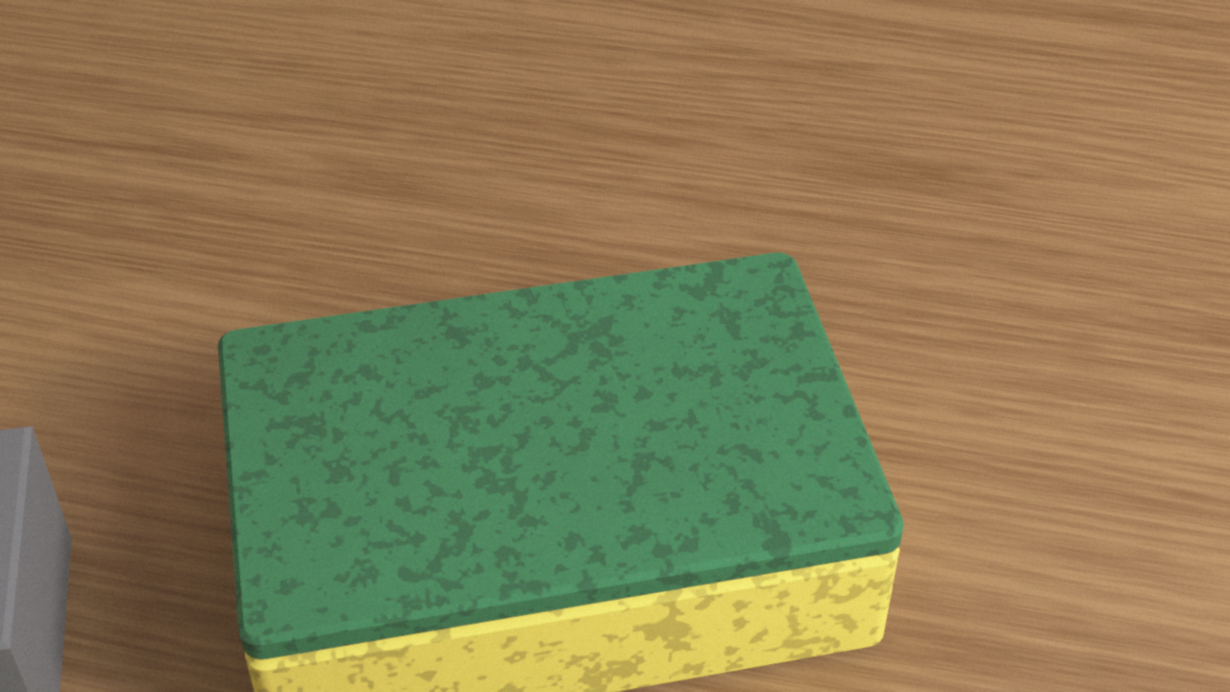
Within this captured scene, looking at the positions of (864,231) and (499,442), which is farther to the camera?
(864,231)

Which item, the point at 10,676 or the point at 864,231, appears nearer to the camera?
the point at 10,676

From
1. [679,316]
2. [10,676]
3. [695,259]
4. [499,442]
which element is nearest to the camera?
[10,676]

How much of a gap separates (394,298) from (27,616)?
11.6 centimetres

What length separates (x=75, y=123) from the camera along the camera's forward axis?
424 mm

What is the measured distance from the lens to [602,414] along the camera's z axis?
0.31 m

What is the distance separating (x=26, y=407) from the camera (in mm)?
359

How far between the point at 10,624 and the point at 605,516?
0.10 metres

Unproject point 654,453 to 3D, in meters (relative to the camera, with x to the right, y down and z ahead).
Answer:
(0.007, 0.019, 0.306)

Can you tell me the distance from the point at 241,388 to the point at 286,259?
79 mm

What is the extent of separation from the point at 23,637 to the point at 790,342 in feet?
0.47

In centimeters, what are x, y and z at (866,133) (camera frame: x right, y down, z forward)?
(6.0, -5.1, 42.2)

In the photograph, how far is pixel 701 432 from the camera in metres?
0.31

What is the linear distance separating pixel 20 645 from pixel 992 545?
17.5 centimetres

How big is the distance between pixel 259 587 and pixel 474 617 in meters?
0.04

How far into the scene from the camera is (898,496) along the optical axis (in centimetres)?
34.3

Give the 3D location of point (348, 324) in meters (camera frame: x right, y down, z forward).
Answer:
(-0.050, -0.004, 0.328)

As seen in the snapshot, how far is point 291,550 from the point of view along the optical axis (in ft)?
0.95

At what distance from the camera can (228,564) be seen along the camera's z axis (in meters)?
0.33

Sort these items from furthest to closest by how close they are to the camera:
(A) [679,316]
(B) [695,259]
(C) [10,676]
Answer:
(B) [695,259], (A) [679,316], (C) [10,676]

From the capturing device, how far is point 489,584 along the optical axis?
286 millimetres

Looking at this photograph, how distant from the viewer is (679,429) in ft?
1.02

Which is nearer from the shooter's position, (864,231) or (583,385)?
(583,385)
